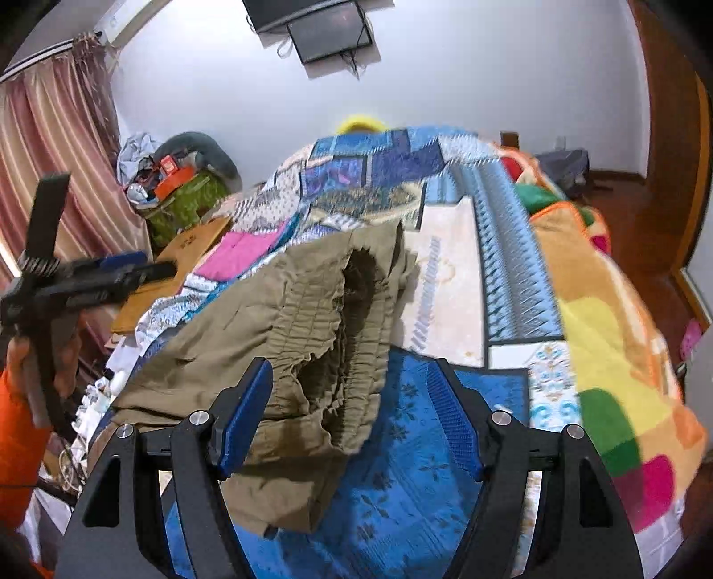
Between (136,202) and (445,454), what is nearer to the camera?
(445,454)

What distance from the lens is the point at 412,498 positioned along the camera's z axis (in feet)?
0.446

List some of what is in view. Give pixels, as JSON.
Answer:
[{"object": "pants", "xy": [267, 329]}]

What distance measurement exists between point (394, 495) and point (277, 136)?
180.0 cm

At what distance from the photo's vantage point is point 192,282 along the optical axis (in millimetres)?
550

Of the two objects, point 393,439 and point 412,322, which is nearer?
point 393,439

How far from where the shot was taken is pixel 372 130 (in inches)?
54.36

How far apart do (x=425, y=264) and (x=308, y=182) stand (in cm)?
52.0

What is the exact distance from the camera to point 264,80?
3.949ft

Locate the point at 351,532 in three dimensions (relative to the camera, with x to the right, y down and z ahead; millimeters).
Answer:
(2, 141, 119)

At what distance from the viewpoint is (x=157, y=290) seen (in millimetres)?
691

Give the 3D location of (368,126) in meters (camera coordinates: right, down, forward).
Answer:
(0.117, -0.964, 1.366)

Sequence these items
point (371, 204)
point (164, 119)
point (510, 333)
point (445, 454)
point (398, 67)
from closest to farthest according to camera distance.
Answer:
1. point (445, 454)
2. point (510, 333)
3. point (371, 204)
4. point (398, 67)
5. point (164, 119)

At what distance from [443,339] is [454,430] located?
0.600 feet

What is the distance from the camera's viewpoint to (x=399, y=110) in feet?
4.202

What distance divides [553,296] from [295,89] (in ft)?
5.381

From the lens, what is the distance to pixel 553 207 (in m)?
0.324

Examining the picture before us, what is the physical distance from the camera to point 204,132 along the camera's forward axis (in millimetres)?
1447
